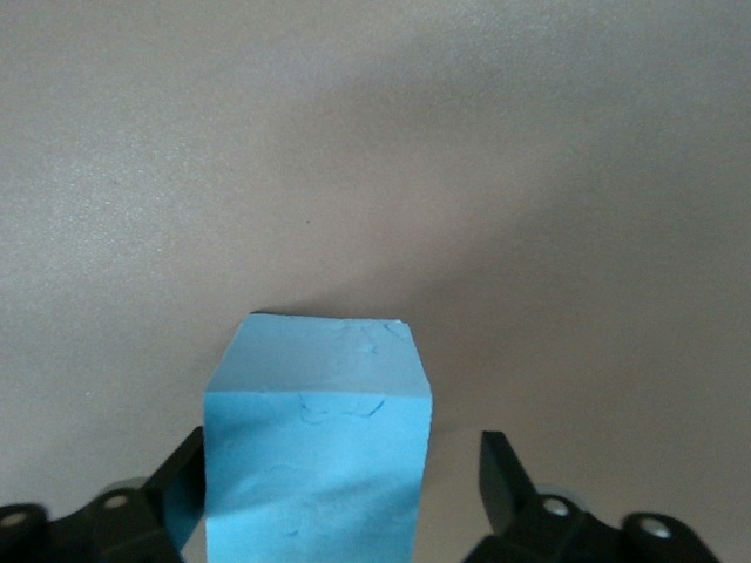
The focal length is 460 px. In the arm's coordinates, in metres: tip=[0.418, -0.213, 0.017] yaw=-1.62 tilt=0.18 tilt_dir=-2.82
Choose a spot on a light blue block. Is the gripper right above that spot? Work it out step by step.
Light blue block: at (317, 427)
Spot straight below the gripper: (350, 458)
Gap right in the picture ~ -0.008 m
Gap up in the picture ~ 0.036 m
Picture right, in the arm's axes = (cos(yaw), sin(yaw)) = (cos(-1.62), sin(-1.62)) = (-0.049, -0.999)
Picture up, in the arm's axes = (-sin(yaw), cos(yaw)) = (0.999, -0.049)
Move = gap right * picture right + gap up * picture up = -0.008 * (-0.049, -0.999) + 0.036 * (0.999, -0.049) = (0.036, 0.006) m
Target = tip + move = (0.418, -0.213) + (0.036, 0.006) = (0.454, -0.207) m
Distance to move = sqrt(0.036**2 + 0.006**2) = 0.036 m
Lined up (within 0.02 m)? 0.036 >= 0.02, so no
